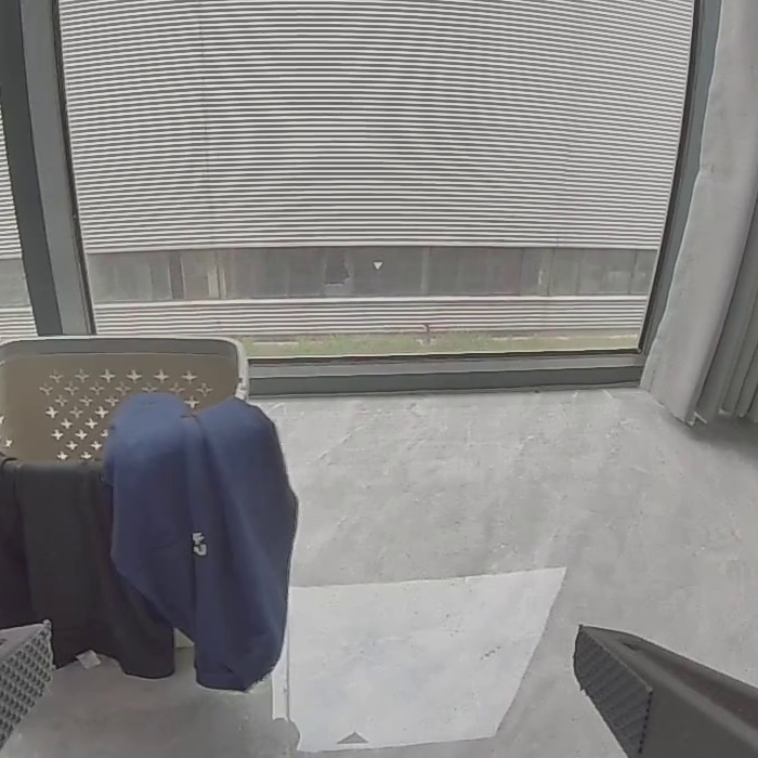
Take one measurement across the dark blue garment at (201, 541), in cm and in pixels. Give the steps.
Real size ≈ 18.3 cm
Edges: (112, 533), (291, 550)
Size in the image = sqrt((291 - 112)^2 + (550 - 533)^2) = 180 px
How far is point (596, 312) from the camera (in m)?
1.350
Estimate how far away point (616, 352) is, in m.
1.389
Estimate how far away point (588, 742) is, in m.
0.545
